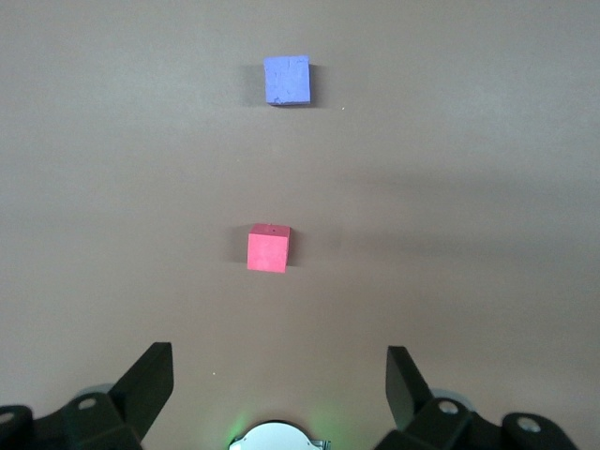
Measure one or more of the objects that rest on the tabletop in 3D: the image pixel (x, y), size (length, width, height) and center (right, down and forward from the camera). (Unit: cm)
pink cube: [268, 245]; [6.5, 6.0, 5.8]; [-4.7, 3.2, 58.9] cm

